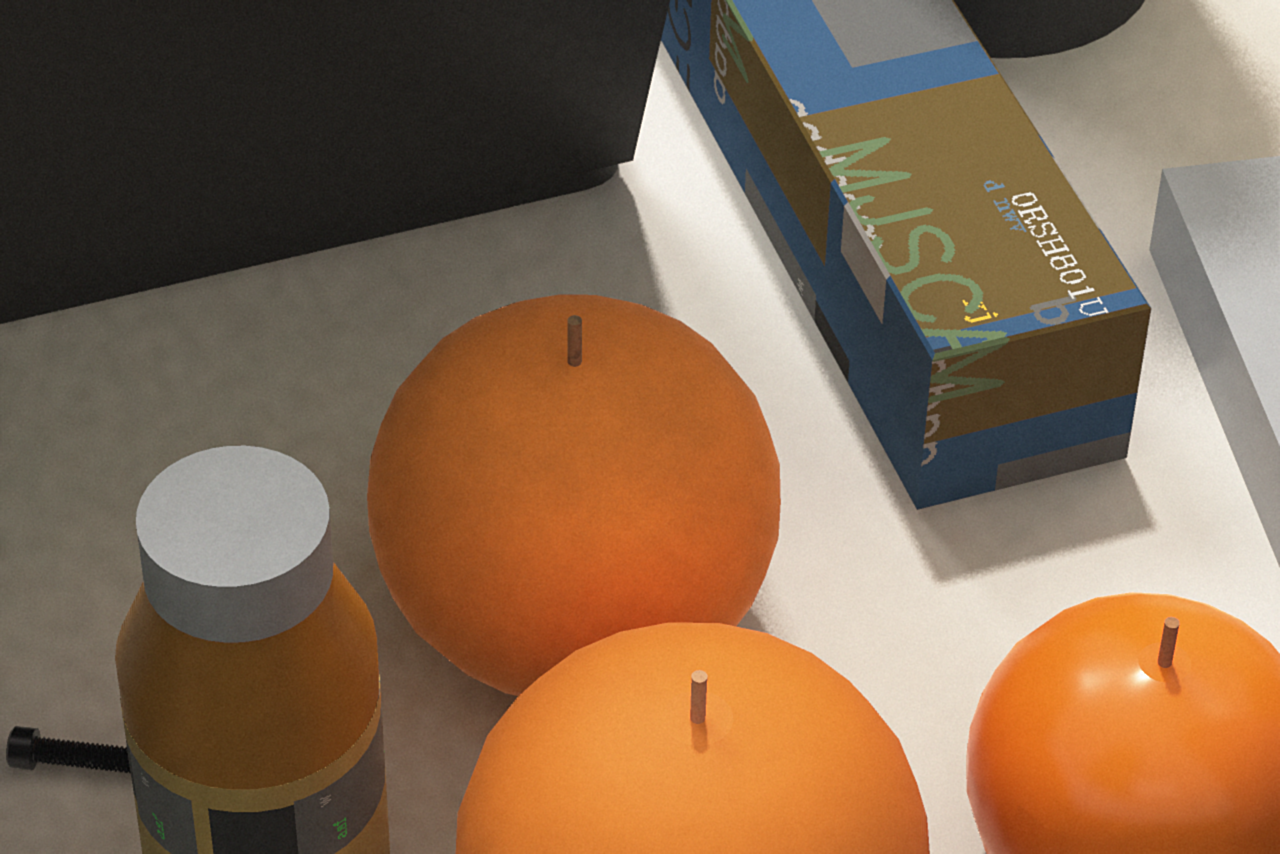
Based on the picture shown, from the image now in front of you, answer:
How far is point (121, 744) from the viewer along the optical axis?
0.643 meters

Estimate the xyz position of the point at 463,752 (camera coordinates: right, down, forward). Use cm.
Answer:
(-3.2, 6.0, 64.3)

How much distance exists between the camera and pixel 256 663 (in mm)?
545

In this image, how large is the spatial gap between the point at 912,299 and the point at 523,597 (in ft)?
0.354

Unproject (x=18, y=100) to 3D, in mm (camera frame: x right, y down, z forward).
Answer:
(-115, -61, 648)

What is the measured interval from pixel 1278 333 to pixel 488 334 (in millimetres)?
167

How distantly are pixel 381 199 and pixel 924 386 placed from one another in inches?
5.13

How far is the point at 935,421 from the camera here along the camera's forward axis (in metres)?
0.669

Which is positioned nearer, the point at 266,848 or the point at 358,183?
the point at 266,848

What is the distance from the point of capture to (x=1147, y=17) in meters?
0.796

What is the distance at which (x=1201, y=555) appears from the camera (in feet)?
2.230

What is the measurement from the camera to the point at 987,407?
0.671 m

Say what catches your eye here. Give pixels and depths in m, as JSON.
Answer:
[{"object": "bottle", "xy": [249, 668], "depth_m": 0.545}]

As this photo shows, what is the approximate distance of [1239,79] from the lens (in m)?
0.781

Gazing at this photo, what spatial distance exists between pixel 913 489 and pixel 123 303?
0.170 m

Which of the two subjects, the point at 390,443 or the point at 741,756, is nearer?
the point at 741,756

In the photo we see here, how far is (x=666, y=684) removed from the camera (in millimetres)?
561
